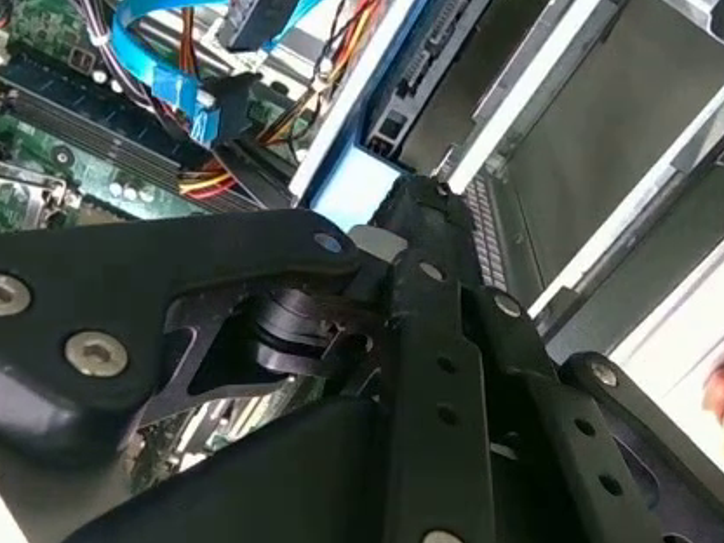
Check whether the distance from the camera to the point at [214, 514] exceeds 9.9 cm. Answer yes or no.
No.
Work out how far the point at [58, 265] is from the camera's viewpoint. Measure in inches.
3.1 in.
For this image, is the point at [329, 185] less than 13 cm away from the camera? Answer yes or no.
No.
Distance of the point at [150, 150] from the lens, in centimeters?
Roughly 32.6 cm from the viewpoint.
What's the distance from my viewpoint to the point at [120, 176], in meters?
0.357 m, roughly.
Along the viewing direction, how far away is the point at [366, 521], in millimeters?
The depth is 69 mm.
